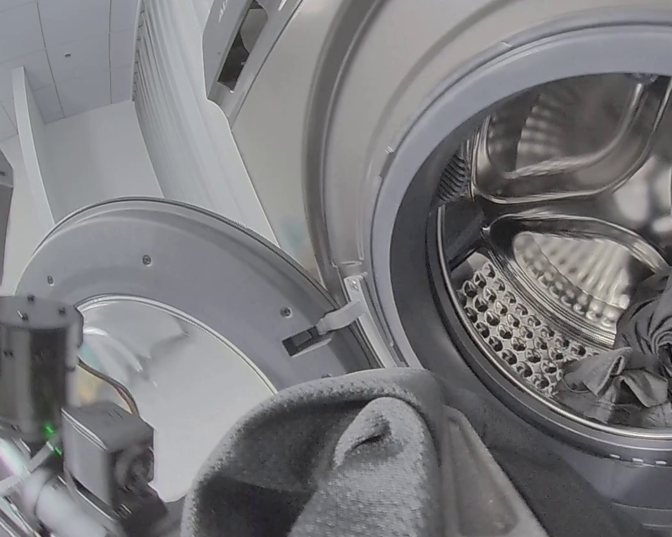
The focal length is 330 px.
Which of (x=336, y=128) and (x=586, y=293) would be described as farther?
(x=586, y=293)

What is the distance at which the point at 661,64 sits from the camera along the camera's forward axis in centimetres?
5.8

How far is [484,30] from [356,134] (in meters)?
0.107

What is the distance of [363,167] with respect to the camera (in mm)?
212

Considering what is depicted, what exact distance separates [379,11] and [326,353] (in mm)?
248

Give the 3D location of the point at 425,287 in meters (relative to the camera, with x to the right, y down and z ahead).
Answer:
(0.075, 0.017, 0.273)

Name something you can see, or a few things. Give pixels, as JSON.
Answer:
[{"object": "cloth", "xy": [318, 510]}]

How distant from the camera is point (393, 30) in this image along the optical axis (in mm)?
142

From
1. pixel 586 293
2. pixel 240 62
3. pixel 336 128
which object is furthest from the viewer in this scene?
pixel 586 293

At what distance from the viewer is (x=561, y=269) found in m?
0.409

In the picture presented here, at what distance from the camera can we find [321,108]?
20.9cm

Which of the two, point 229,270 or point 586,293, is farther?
point 586,293

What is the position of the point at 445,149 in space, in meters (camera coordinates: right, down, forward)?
(0.057, -0.064, 0.162)

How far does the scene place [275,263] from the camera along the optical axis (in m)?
0.281

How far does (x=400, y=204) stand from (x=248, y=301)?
0.504 ft

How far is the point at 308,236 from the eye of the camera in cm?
30.0

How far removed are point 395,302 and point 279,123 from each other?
167 mm

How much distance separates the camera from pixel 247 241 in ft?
0.927
